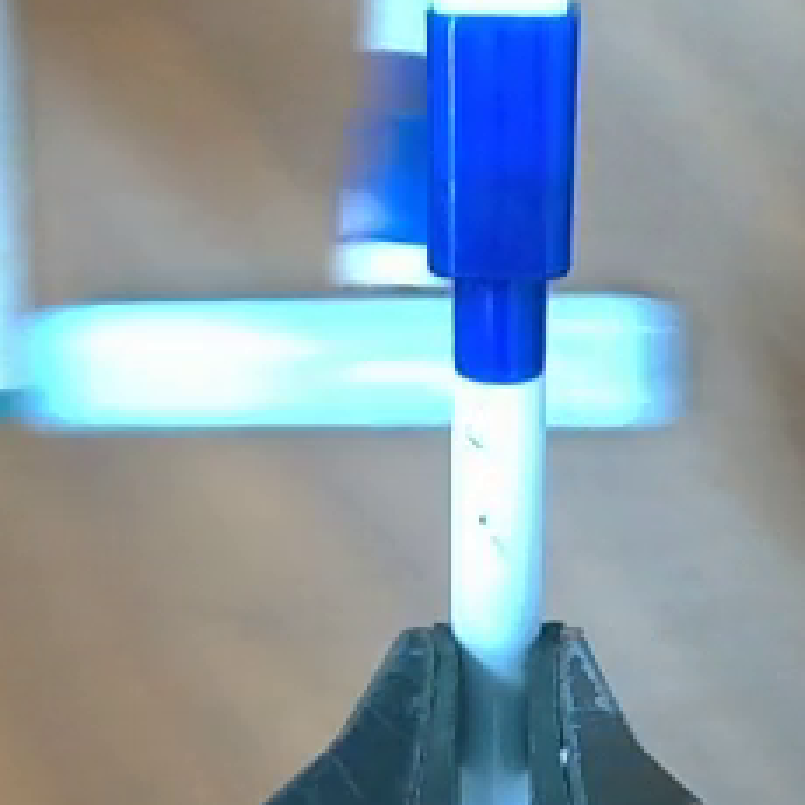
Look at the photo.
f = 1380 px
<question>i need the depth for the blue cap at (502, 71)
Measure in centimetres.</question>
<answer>The blue cap at (502, 71) has a depth from the camera of 11.0 centimetres.</answer>
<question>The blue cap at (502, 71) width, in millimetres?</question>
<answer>The width across the blue cap at (502, 71) works out to 12 millimetres.</answer>
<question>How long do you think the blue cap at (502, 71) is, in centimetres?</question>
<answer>Taking its longest dimension, the blue cap at (502, 71) measures about 3.1 centimetres.</answer>
